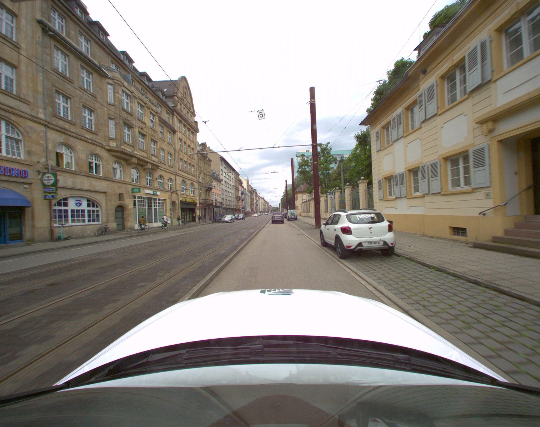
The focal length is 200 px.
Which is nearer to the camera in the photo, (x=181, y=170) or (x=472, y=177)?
(x=472, y=177)

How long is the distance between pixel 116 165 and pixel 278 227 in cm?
1833

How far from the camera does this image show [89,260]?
6.89 meters

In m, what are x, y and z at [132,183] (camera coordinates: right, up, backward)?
(-16.10, 3.22, -23.07)

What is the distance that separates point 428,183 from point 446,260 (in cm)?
501

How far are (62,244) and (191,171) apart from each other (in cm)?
2820

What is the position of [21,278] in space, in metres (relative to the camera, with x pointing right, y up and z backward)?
(-6.30, -1.64, -5.04)

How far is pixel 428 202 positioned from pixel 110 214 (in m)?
25.4

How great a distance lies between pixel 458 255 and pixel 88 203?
2567cm

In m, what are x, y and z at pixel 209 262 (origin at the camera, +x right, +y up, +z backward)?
(-1.90, -1.46, -5.92)

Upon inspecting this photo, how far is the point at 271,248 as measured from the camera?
8860mm

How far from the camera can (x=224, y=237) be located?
1220cm

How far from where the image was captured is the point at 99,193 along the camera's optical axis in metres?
19.0

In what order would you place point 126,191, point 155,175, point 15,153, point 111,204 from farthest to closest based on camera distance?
point 155,175
point 126,191
point 111,204
point 15,153

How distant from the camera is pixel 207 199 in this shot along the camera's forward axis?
44.7 metres

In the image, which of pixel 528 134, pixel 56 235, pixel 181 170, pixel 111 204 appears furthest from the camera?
pixel 181 170

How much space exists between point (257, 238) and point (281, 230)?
6.17 m

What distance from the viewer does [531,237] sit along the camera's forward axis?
5.36 m

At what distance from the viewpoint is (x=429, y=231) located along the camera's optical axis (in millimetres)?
8915

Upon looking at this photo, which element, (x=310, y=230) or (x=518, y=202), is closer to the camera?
(x=518, y=202)

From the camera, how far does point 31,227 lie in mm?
13602

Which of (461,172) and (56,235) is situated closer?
(461,172)

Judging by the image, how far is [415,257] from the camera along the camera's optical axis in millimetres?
5795
